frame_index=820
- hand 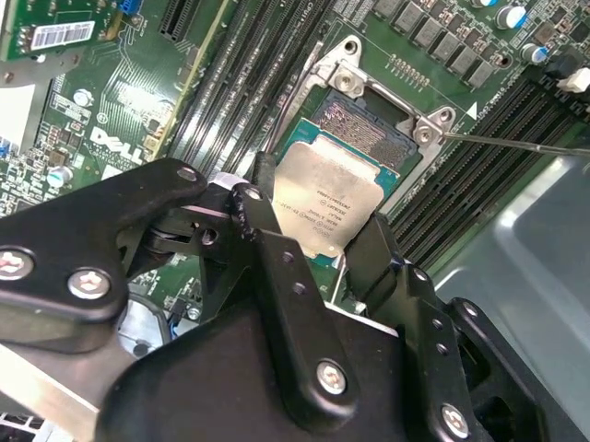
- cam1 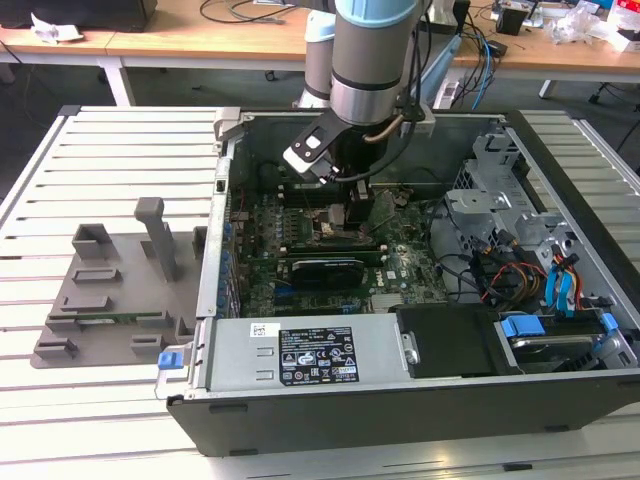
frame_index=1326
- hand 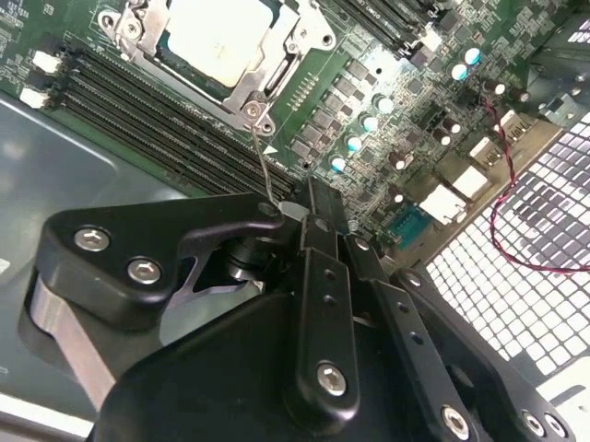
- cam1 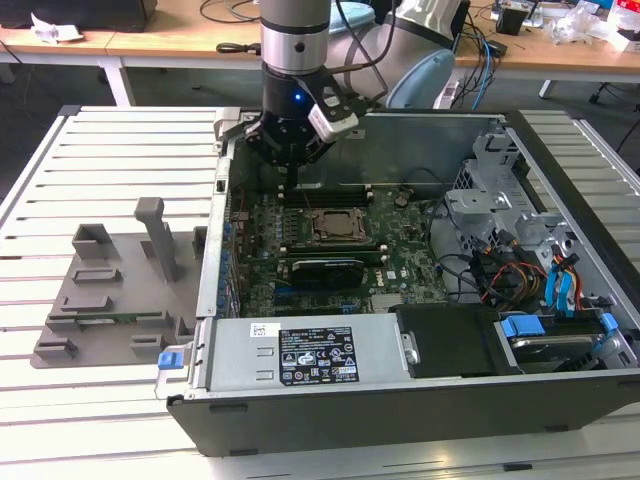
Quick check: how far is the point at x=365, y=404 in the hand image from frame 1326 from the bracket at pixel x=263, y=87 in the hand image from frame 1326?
Around 16.7 cm.
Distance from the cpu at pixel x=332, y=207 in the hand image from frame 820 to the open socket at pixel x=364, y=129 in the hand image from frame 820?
Around 5.3 cm.
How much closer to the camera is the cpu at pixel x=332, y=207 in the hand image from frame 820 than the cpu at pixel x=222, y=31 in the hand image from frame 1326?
3.5 cm.
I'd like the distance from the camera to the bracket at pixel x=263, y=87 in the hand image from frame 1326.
Around 19.4 cm.
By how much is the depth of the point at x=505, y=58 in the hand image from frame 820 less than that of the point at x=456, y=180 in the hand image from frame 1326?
4.0 cm.
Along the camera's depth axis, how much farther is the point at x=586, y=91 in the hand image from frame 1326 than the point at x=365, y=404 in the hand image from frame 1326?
Around 11.2 cm.
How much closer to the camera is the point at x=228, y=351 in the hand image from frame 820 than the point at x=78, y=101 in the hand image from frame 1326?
13.3 cm.
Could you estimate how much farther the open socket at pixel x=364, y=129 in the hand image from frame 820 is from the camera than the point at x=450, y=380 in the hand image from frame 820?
Around 9.9 cm.
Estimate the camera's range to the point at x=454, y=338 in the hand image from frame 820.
Around 9.2 cm.
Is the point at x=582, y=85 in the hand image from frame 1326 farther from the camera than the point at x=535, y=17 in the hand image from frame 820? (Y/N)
Y.
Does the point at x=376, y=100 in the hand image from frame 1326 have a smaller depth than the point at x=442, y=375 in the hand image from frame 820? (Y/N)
N.
